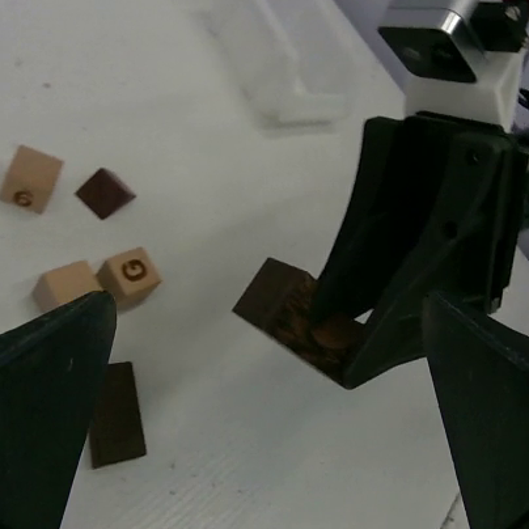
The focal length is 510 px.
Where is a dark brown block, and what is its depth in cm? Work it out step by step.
Pixel: (104, 193)
Edges: (89, 178), (118, 207)
Size in pixels = sqrt((118 - 89)**2 + (207 - 178)**2) = 41 px
Real size ~ 3.0 cm
Depth = focal length * real size / size in pixels = 510 * 3.0 / 41 = 37.3 cm
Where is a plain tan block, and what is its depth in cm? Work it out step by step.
Pixel: (60, 286)
Edges: (34, 296), (93, 273)
Size in pixels = sqrt((93 - 34)**2 + (296 - 273)**2) = 63 px
Real size ~ 3.9 cm
Depth = focal length * real size / size in pixels = 510 * 3.9 / 63 = 31.6 cm
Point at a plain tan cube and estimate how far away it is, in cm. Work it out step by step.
Pixel: (34, 170)
Edges: (20, 206), (41, 152)
Size in pixels = sqrt((41 - 20)**2 + (206 - 152)**2) = 58 px
Real size ~ 4.0 cm
Depth = focal length * real size / size in pixels = 510 * 4.0 / 58 = 35.2 cm
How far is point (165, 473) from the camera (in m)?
0.326
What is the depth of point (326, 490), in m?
0.385
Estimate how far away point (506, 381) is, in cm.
9.3
